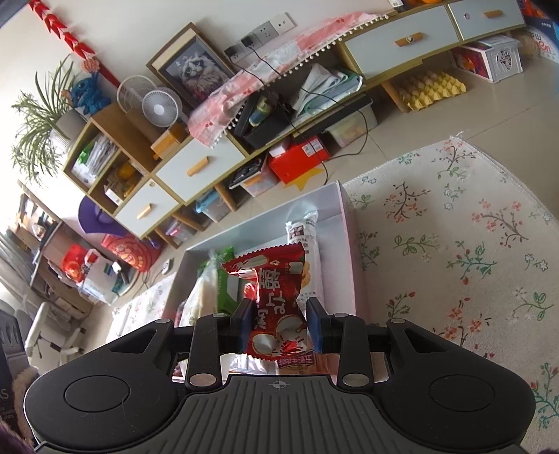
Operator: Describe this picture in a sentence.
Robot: A black two-fingered gripper holds a shiny item over an open box of packaged goods on a table with a floral cloth, with shelves and drawers in the room behind.
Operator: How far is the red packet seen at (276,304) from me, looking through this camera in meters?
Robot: 0.13
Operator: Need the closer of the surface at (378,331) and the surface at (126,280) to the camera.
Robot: surface at (378,331)
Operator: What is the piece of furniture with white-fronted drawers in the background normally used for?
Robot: Storing things
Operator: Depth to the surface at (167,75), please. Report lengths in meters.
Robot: 0.91
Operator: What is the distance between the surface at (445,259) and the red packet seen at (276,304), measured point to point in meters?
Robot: 0.15
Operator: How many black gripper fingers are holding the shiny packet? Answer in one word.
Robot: Two
